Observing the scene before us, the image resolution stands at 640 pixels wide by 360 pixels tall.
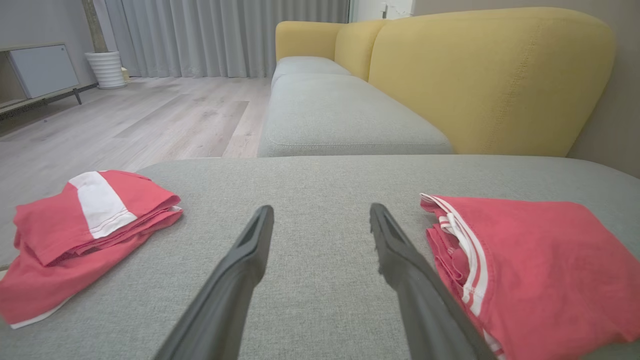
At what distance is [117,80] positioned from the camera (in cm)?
266.3

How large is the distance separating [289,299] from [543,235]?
0.846 ft

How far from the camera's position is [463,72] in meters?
0.720

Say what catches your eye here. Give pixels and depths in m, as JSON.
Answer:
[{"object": "garment", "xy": [535, 259], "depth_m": 0.217}]

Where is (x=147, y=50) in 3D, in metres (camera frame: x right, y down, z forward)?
(-2.327, -1.896, 3.176)

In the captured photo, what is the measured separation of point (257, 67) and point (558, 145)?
3.606 m

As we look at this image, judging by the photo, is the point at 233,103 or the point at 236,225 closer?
the point at 236,225

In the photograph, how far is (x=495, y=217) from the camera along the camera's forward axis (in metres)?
0.264

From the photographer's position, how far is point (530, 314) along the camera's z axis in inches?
7.16

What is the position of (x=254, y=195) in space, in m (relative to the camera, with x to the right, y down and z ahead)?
(-0.095, 0.007, 0.353)

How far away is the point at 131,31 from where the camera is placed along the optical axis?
303.6 cm

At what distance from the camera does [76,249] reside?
23.8 centimetres

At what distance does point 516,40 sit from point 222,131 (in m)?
1.556

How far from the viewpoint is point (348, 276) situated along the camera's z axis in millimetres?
243

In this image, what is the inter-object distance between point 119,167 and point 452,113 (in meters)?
1.471

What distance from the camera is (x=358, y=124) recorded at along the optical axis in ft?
2.336

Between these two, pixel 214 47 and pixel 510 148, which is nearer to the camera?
pixel 510 148

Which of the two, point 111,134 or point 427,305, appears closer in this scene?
point 427,305
